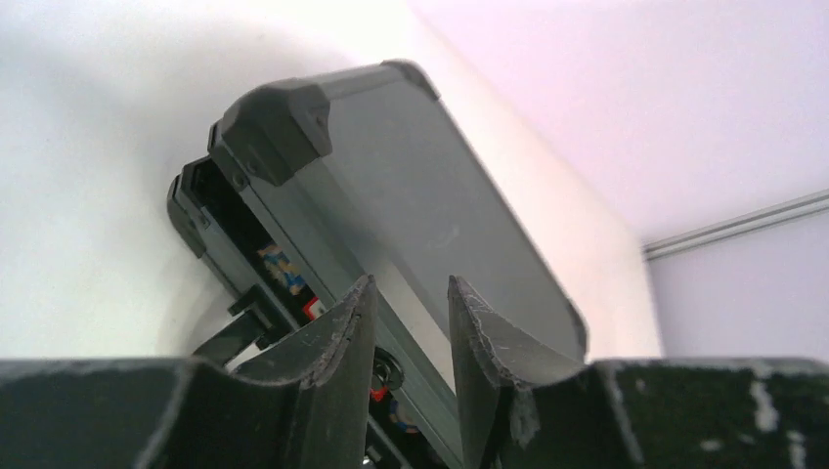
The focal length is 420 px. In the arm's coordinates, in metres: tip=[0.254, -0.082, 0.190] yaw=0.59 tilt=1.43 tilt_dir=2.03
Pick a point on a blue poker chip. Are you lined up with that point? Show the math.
Blue poker chip: pixel (395, 407)
Going straight down, the gripper lands at: (217, 365)
Gap right in the image ≈ 0.089 m
Gap up in the image ≈ -0.025 m
Image right, in the arm's axes = (cos(yaw), sin(yaw)) = (cos(0.59), sin(0.59)) = (0.831, 0.556)
Image up, in the arm's axes = (-sin(yaw), cos(yaw)) = (-0.556, 0.831)
Move = gap right * image right + gap up * image up = 0.089 * (0.831, 0.556) + (-0.025) * (-0.556, 0.831) = (0.088, 0.029) m
Goal = tip + move = (0.254, -0.082) + (0.088, 0.029) = (0.342, -0.053) m
Distance to move = sqrt(0.088^2 + 0.029^2) = 0.093 m
Lined up (within 0.02 m)? 0.093 >= 0.02, so no
